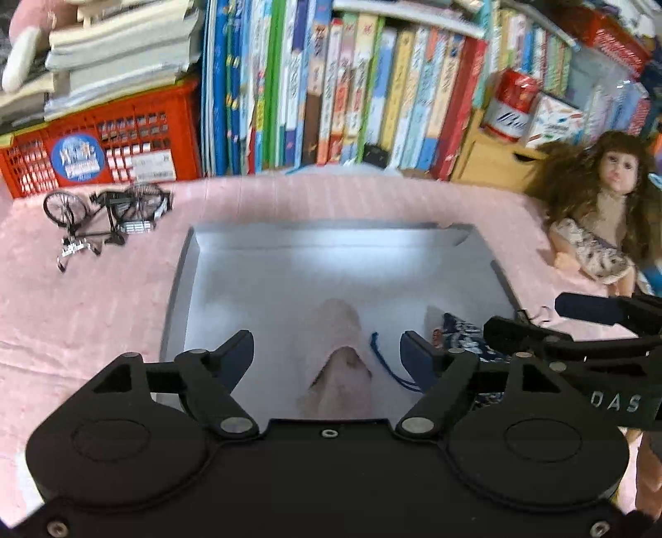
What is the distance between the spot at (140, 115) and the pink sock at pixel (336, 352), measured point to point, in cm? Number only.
33.4
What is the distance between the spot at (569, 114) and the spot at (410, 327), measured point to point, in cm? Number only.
45.3
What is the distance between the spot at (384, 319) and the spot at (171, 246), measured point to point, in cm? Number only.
22.2
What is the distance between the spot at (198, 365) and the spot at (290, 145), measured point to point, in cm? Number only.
36.5
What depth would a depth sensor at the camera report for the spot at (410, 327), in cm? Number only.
25.7
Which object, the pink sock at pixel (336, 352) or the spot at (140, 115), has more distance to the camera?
spot at (140, 115)
